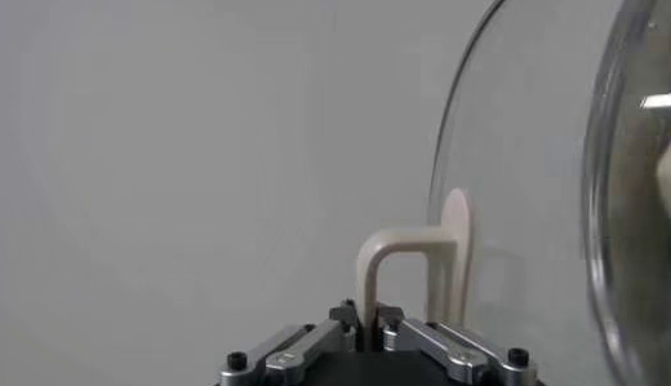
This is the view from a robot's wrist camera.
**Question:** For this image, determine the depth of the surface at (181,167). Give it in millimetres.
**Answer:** Estimated at 585 millimetres.

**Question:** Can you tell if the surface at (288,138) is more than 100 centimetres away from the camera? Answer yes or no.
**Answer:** no

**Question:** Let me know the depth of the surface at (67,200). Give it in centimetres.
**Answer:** The camera is 62.2 centimetres from the surface at (67,200).

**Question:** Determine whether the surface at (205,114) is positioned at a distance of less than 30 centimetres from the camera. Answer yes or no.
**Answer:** no

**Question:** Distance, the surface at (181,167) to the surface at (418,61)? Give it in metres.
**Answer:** Just about 0.342 metres.

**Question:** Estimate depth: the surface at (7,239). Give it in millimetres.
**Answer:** It's roughly 646 millimetres from the lens.

